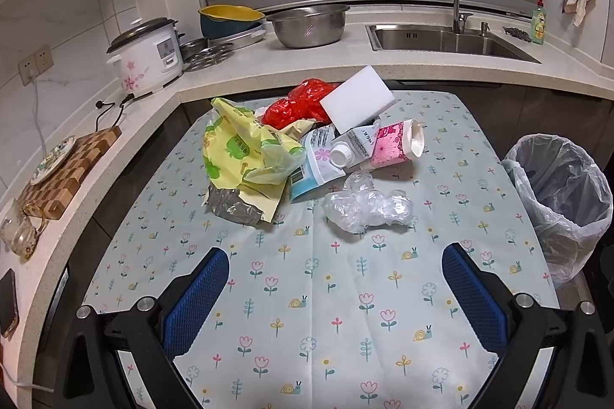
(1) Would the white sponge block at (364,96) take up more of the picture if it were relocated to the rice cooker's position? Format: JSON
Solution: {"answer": "no"}
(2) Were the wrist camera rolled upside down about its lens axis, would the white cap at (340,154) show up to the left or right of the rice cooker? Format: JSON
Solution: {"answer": "left"}
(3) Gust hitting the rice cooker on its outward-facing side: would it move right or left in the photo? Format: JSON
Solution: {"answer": "right"}
